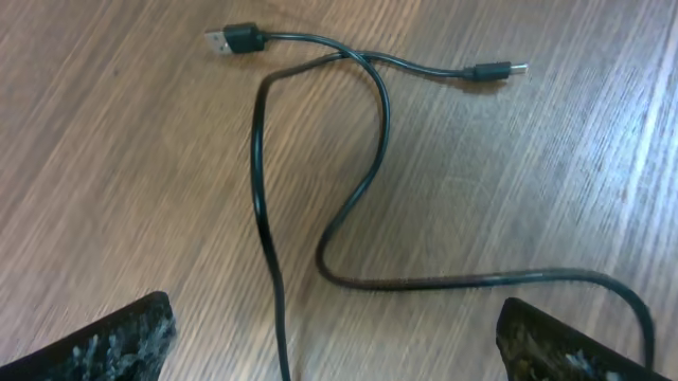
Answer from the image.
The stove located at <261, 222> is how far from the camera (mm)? not in this picture
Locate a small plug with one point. <496, 72>
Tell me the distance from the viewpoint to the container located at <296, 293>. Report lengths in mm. container not visible
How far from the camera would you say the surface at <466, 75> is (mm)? 169
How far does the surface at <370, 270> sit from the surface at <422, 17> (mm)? 133
